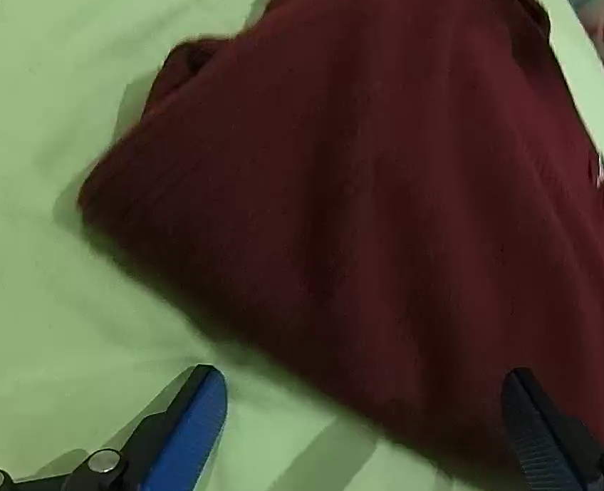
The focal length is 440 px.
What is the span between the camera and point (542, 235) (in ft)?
0.50

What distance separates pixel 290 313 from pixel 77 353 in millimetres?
58

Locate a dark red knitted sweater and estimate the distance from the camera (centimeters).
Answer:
[387, 176], 13.1 centimeters

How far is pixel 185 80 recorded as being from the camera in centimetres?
11.8

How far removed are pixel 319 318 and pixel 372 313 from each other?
0.053 feet

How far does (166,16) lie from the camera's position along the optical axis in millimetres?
132

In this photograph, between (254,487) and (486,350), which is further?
(486,350)

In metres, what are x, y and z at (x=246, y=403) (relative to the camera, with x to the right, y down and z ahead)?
(-0.017, 0.044, 0.119)

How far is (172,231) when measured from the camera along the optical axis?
107mm

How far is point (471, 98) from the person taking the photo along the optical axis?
15.9 cm

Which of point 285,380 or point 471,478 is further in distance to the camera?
point 471,478

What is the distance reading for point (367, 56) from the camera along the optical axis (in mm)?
132

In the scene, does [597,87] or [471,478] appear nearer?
[471,478]

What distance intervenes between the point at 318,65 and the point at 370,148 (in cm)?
3.1

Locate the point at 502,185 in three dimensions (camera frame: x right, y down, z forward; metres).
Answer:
(0.075, -0.023, 0.153)

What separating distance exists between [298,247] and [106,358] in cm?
5.9

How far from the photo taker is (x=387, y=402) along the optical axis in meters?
0.13

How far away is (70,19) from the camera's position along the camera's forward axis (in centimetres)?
11.4
